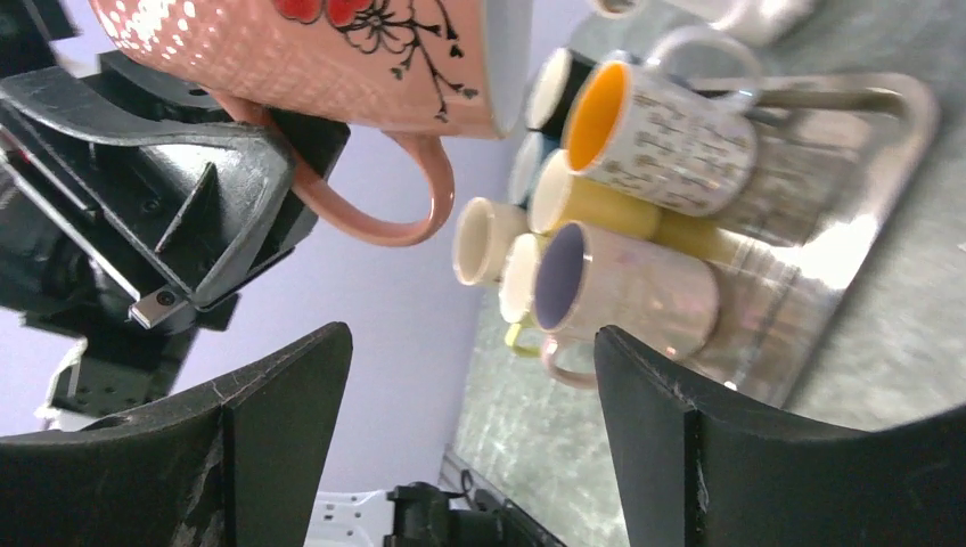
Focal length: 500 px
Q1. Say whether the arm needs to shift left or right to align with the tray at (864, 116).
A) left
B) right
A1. B

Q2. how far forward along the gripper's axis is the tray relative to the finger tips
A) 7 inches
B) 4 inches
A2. A

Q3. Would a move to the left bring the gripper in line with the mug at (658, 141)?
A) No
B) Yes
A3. A

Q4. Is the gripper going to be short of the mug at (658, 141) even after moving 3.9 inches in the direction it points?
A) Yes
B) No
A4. A

